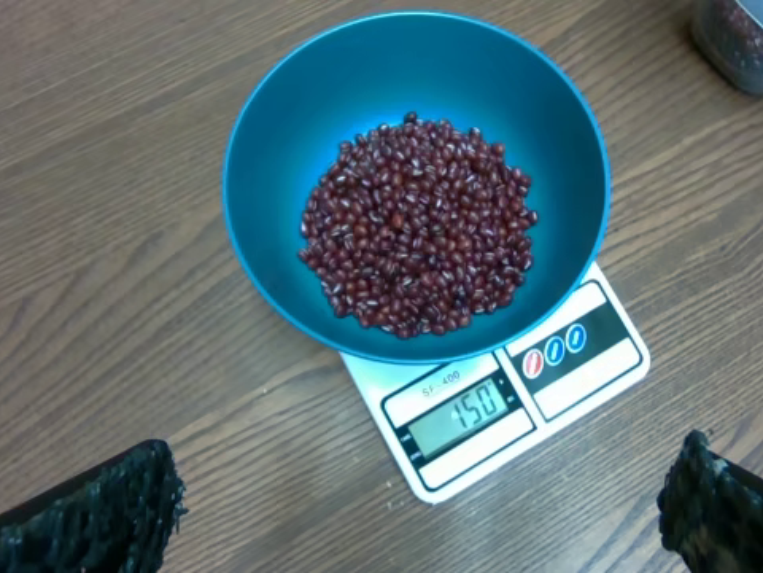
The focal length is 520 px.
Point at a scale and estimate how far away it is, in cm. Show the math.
Pixel: (463, 413)
Opposite edges: (382, 433), (620, 307)
Size in the image = √((620 − 382)² + (433 − 307)²) = 269 px
True size ≈ 15.1 cm
Depth = focal length × true size ÷ size in the image = 520 × 15.1 ÷ 269 = 29.2 cm
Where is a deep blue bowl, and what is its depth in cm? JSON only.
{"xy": [434, 64], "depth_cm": 27.0}
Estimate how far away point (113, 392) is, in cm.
29.4
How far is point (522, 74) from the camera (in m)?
0.253
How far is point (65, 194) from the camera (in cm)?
32.7
